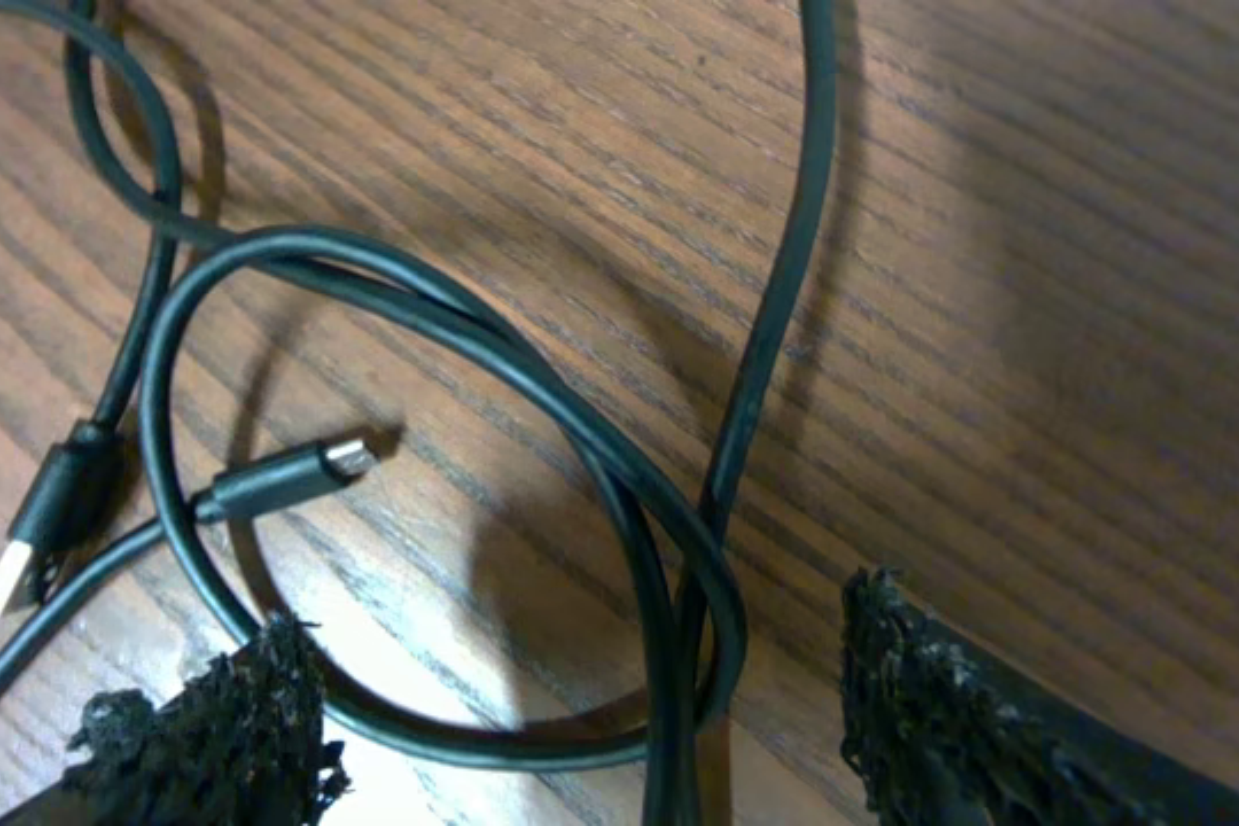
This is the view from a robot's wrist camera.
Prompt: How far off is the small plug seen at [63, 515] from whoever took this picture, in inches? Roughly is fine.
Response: ~5 inches

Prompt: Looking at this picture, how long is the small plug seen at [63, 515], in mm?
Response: ~37 millimeters

